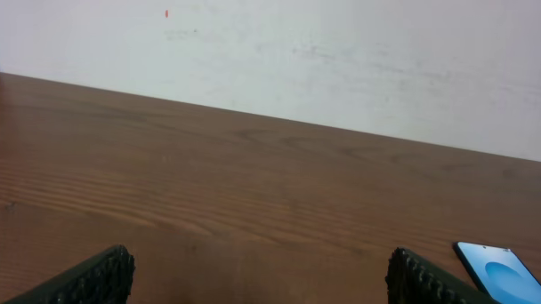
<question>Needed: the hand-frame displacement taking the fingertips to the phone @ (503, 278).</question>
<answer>Right 26.7 centimeters, down 18.5 centimeters and forward 15.7 centimeters.</answer>
